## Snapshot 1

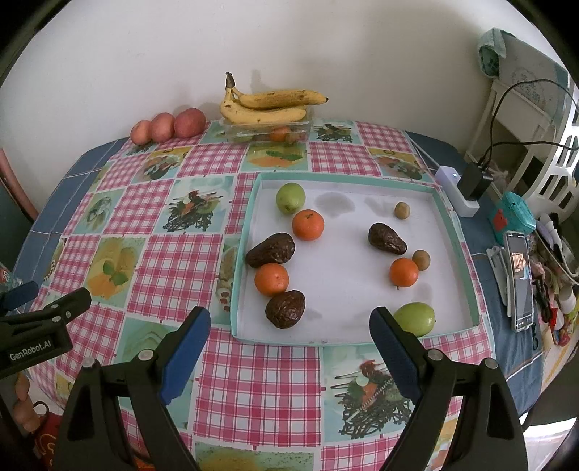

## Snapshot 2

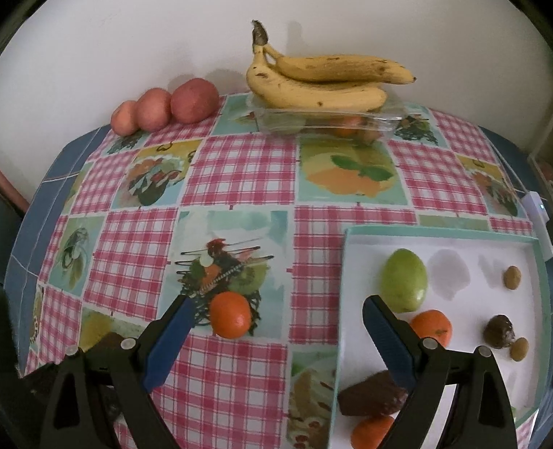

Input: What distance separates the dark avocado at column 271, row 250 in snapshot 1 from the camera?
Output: The camera sees the dark avocado at column 271, row 250 in snapshot 1 at a depth of 23.7cm.
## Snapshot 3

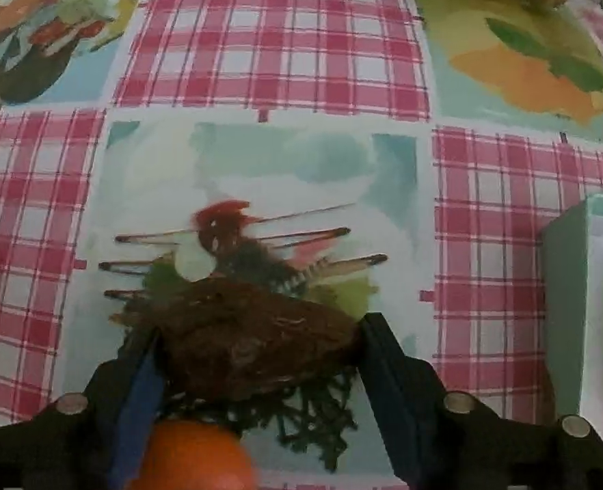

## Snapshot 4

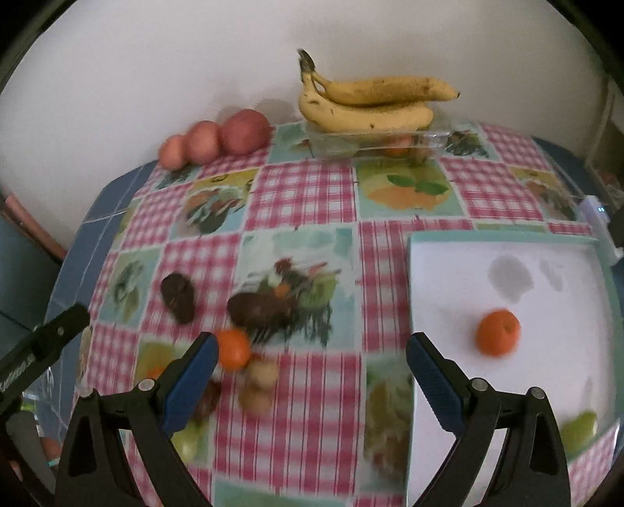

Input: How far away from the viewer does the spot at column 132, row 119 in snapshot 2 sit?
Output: The camera sees the spot at column 132, row 119 in snapshot 2 at a depth of 30.4cm.
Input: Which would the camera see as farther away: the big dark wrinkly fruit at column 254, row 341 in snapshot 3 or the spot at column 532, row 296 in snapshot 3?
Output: Checking the big dark wrinkly fruit at column 254, row 341 in snapshot 3 against the spot at column 532, row 296 in snapshot 3, the farther from the camera turns out to be the spot at column 532, row 296 in snapshot 3.
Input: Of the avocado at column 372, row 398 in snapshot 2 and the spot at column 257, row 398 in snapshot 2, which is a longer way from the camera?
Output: Looking at the avocado at column 372, row 398 in snapshot 2 and the spot at column 257, row 398 in snapshot 2, the one further back is the spot at column 257, row 398 in snapshot 2.
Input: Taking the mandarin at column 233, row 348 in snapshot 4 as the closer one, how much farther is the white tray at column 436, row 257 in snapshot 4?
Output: Along the optical axis, the white tray at column 436, row 257 in snapshot 4 is offset behind the mandarin at column 233, row 348 in snapshot 4 by 2.7cm.
